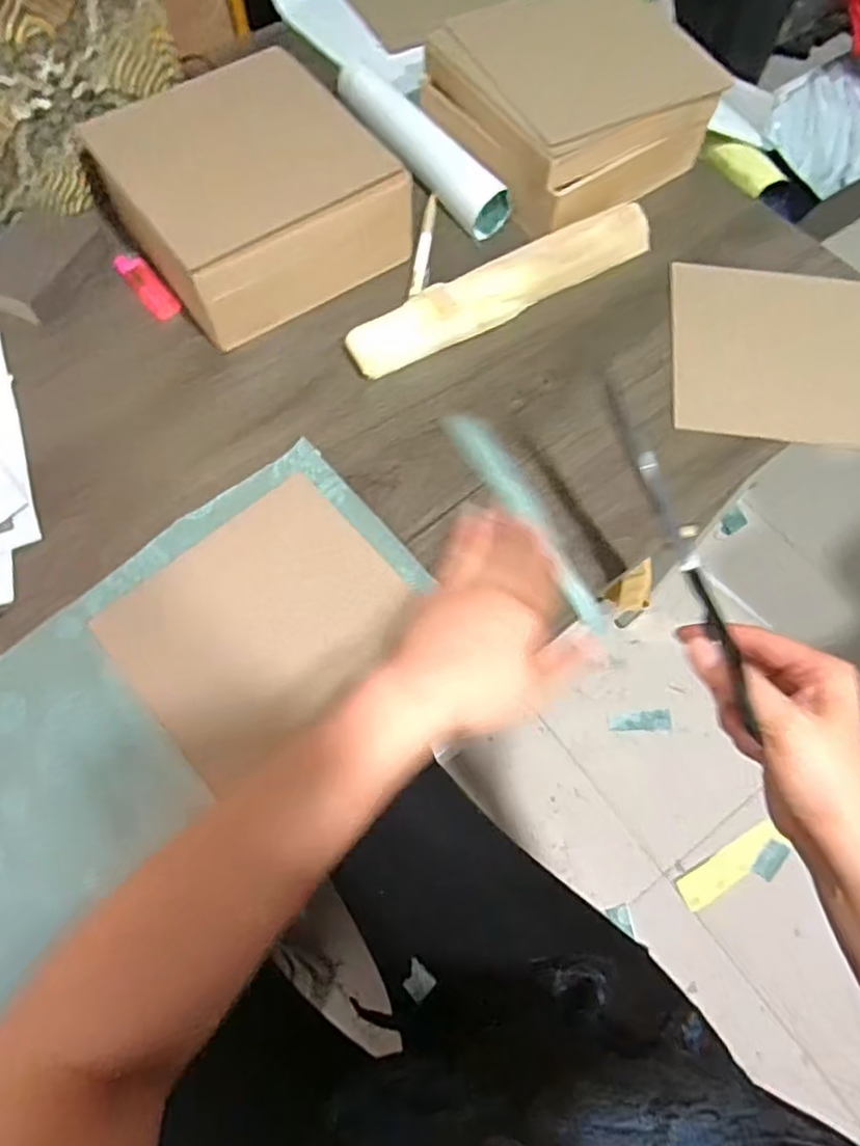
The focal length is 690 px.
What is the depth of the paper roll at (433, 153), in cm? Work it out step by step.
Opposite edges: (341, 68), (502, 228)
Physical span ≈ 20.8 cm
Span in the image = √((502 - 341)² + (228 - 68)²) = 227 px
Depth = focal length · physical span / span in the image = 690 · 20.8 / 227 = 63.2 cm
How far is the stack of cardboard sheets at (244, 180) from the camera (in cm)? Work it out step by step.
Opposite edges: (141, 252), (375, 136)
Physical span ≈ 21.4 cm
Span in the image = √((375 - 141)² + (252 - 136)²) = 261 px
Depth = focal length · physical span / span in the image = 690 · 21.4 / 261 = 56.6 cm
